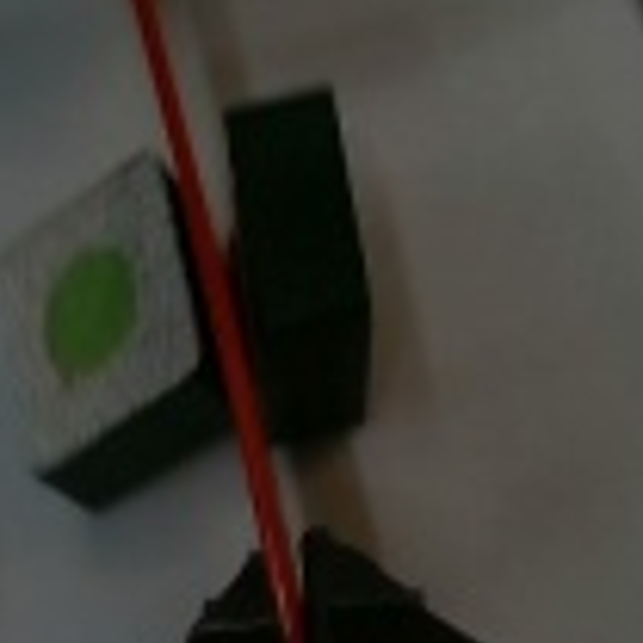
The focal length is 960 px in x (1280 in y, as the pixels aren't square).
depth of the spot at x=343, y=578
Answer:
11.7 cm
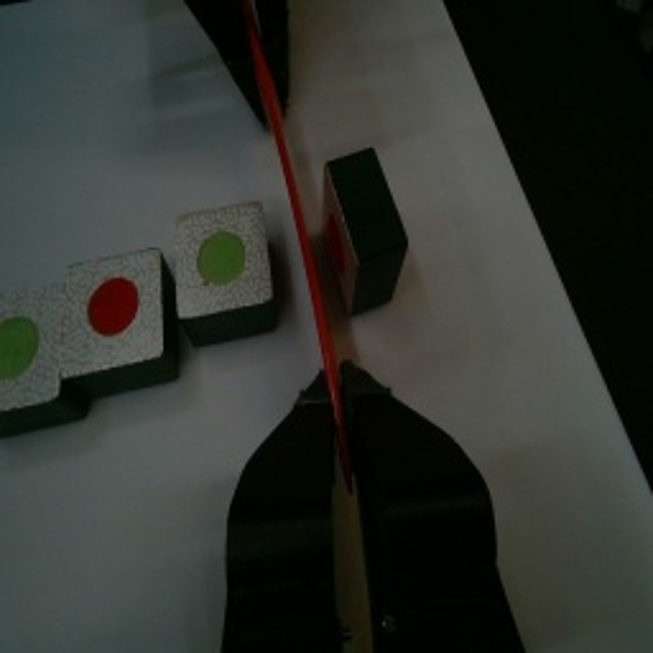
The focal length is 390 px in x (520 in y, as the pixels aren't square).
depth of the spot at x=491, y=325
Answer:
15.6 cm
